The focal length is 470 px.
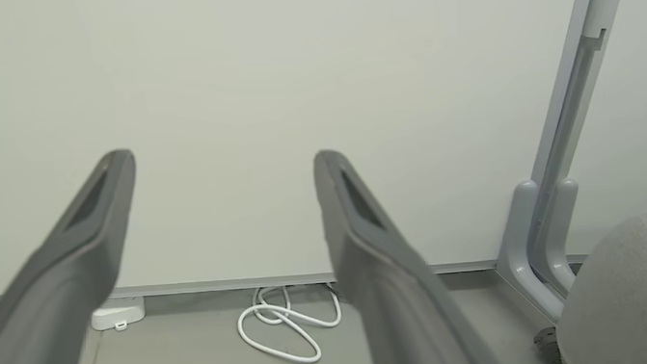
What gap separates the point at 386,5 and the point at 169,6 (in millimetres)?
306

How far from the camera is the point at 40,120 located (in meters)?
0.61

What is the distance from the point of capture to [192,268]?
2.594 feet

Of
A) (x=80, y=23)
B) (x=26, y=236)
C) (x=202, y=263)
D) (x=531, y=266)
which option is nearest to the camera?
(x=80, y=23)

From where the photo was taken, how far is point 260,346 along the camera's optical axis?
2.627 feet

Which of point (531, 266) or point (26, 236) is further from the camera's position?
point (531, 266)

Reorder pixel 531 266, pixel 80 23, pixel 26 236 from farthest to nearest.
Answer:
pixel 531 266 > pixel 26 236 > pixel 80 23

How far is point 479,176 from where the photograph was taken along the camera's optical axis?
0.86m

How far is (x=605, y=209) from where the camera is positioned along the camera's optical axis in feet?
3.19

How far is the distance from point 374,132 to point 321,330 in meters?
0.35

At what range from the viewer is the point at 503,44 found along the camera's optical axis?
75.7cm

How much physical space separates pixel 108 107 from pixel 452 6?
52.0 centimetres

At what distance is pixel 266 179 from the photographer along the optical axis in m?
0.75

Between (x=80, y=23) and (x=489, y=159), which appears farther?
(x=489, y=159)

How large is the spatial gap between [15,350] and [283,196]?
71.9 cm

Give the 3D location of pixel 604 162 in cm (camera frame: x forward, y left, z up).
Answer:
(91.8, -48.9, 3.8)

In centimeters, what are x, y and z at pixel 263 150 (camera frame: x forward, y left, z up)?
(72.7, 9.2, 4.8)

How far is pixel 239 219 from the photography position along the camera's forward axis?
0.77 meters

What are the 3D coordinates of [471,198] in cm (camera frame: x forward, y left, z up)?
(87.8, -25.0, -2.6)

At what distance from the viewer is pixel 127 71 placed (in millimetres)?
612

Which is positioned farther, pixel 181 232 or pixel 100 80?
pixel 181 232

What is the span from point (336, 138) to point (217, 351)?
39.8 centimetres

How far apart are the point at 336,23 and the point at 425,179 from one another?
1.025 feet
